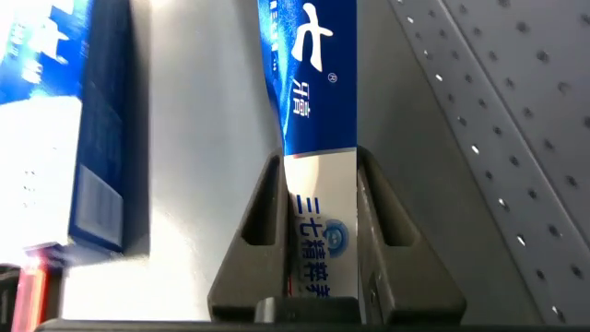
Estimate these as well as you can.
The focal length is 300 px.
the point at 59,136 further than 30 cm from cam no
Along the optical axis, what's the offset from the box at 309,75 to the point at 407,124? about 15.6 cm
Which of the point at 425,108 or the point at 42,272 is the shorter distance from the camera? the point at 42,272
